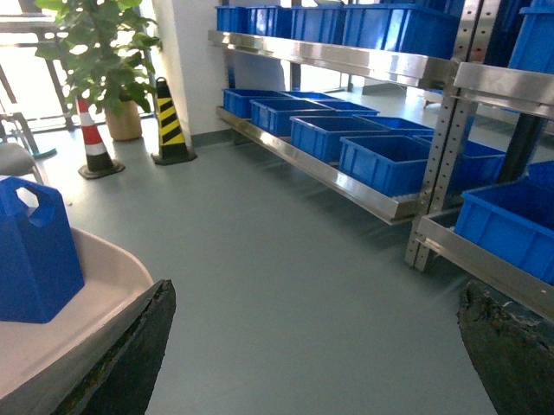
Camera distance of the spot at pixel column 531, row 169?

Roughly 142.5 centimeters from the viewpoint.

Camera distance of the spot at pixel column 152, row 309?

Roughly 8.3 centimeters from the viewpoint.

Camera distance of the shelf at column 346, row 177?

Roughly 157.1 centimeters from the viewpoint.

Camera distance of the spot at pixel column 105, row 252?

Roughly 25.3 centimeters from the viewpoint.

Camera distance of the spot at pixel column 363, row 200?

Roughly 151.3 centimeters from the viewpoint.

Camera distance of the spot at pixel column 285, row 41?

Roughly 167.6 centimeters from the viewpoint.

